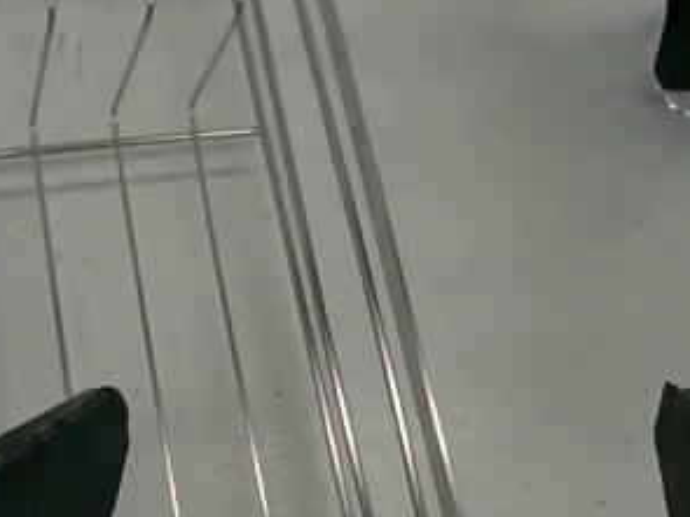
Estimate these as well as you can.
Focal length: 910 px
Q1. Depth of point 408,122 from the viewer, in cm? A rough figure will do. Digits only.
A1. 42

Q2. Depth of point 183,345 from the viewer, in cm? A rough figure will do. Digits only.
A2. 36

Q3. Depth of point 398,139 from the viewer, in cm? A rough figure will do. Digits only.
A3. 42

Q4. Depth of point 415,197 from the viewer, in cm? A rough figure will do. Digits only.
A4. 41

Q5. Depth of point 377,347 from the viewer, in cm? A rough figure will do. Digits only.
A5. 38

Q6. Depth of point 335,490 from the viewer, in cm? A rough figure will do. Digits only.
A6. 35

